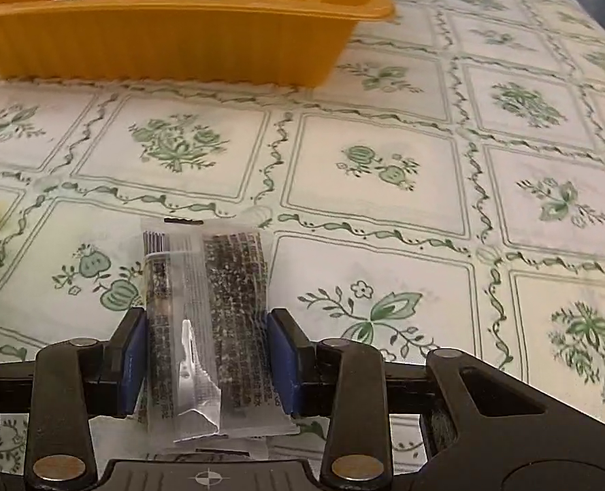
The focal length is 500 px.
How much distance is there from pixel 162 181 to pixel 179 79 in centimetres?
9.1

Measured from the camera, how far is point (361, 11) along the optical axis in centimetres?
22.4

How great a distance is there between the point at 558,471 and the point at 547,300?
153 millimetres

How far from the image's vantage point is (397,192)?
0.231 metres

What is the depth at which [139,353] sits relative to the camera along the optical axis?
0.115m

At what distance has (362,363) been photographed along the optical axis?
91 millimetres

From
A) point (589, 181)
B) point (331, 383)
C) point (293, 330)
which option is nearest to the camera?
point (331, 383)

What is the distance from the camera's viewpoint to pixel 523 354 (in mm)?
177

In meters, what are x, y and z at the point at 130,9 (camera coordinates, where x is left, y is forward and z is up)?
(0.081, 0.218, 0.115)

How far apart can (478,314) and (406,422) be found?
0.201ft

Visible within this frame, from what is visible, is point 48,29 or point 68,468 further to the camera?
point 48,29

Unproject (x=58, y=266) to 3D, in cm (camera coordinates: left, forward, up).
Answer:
(9.6, 18.6, -1.0)

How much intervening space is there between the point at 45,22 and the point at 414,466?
269 millimetres

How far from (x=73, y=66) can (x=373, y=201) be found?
0.192 metres

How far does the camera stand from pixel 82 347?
0.089 m

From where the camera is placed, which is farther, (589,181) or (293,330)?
(589,181)

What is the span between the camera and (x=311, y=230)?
0.211m

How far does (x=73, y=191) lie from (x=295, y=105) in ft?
0.416

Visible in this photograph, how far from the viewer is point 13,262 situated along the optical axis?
0.184 meters

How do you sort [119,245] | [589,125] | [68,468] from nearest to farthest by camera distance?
1. [68,468]
2. [119,245]
3. [589,125]

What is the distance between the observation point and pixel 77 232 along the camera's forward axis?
199 millimetres

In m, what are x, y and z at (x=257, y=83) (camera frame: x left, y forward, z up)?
(0.025, 0.284, 0.093)

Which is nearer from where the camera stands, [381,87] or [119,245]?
[119,245]
